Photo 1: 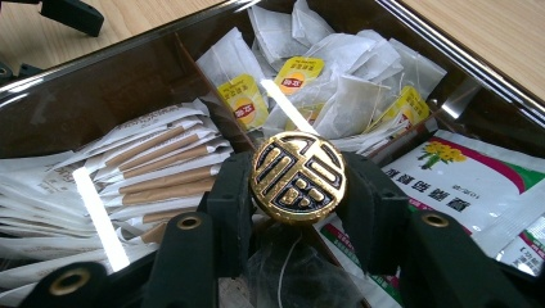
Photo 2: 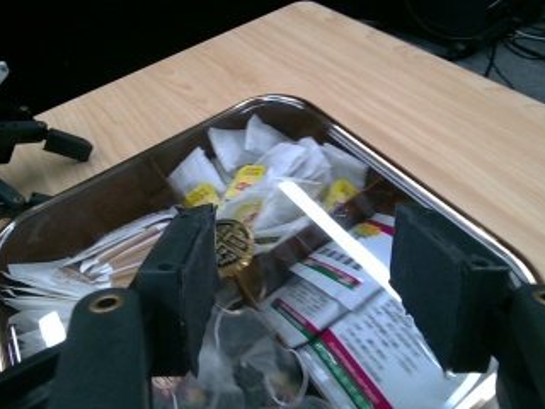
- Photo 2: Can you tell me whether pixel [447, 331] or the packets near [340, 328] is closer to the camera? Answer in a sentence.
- Out of pixel [447, 331] and the packets near [340, 328], closest to the camera is pixel [447, 331].
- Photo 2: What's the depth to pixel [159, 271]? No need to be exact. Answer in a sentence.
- As far as I can tell, pixel [159, 271] is 70 mm from the camera.
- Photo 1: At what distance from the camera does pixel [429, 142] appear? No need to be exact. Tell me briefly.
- From the lens, pixel [429, 142] is about 164 mm away.
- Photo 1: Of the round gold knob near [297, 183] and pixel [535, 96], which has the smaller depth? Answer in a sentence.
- Checking the round gold knob near [297, 183] against pixel [535, 96], the one with less depth is the round gold knob near [297, 183].
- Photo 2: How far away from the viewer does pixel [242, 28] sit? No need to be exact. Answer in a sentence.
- As far as I can tell, pixel [242, 28] is 527 mm from the camera.
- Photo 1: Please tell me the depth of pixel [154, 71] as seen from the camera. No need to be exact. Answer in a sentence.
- Seen from the camera, pixel [154, 71] lies at a depth of 174 mm.
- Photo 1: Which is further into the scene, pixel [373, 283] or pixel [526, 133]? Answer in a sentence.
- Comparing pixel [526, 133] and pixel [373, 283], the more distant object is pixel [526, 133].
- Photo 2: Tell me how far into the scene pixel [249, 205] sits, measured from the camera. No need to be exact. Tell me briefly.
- The camera's distance to pixel [249, 205] comes out to 248 mm.
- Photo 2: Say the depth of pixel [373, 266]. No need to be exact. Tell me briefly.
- In camera coordinates, pixel [373, 266] has a depth of 208 mm.
